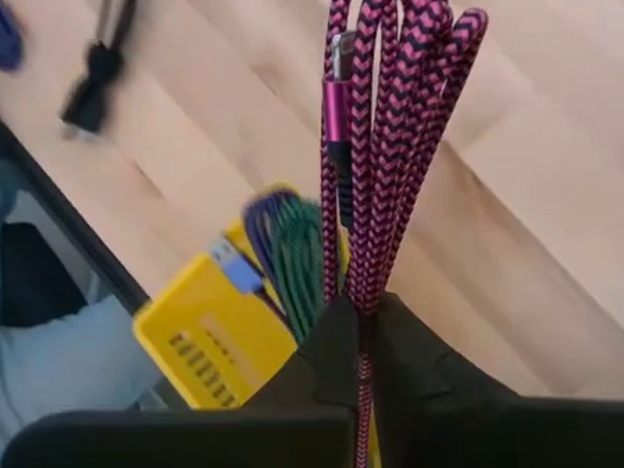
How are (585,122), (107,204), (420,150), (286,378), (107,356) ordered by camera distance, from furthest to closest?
(107,356) > (107,204) > (585,122) > (420,150) > (286,378)

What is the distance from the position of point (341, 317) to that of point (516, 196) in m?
0.163

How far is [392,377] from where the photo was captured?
7.4 centimetres

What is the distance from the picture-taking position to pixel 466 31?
8.2 cm

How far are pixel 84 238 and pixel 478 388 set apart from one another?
30.1 centimetres

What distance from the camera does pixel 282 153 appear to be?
252 millimetres

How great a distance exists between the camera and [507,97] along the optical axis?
213 millimetres

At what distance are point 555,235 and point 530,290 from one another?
1.18 inches

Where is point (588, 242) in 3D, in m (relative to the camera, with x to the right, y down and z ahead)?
(0.131, 0.004, 0.212)

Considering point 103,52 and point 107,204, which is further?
point 107,204

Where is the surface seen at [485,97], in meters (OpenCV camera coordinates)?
(0.084, -0.066, 0.216)

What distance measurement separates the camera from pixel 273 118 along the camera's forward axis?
0.251 meters

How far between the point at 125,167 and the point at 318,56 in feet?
0.461

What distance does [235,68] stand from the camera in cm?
25.3

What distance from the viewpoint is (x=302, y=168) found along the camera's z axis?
0.820ft

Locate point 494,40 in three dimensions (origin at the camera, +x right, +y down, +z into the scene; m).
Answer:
(0.086, -0.091, 0.211)

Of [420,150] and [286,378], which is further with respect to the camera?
[420,150]

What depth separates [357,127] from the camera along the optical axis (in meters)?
0.091

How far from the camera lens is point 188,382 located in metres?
0.235

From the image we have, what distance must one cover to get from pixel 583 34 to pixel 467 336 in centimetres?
15.3

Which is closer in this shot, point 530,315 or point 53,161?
point 530,315

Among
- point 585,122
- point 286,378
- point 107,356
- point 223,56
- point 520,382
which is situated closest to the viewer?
point 286,378
